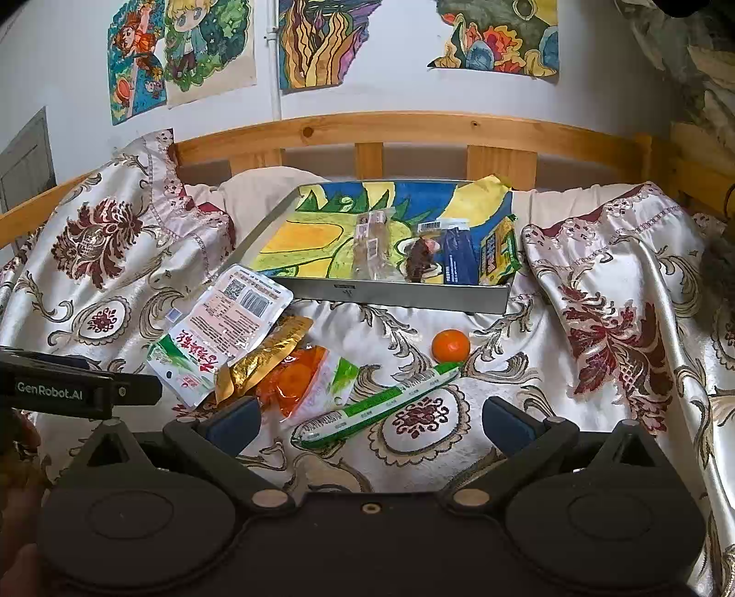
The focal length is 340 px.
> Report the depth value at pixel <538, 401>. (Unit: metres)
0.209 m
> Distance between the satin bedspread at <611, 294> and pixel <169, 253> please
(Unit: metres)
0.539 m
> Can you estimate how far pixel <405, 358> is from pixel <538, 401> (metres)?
0.122 m
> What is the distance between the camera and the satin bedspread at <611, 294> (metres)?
0.280 m
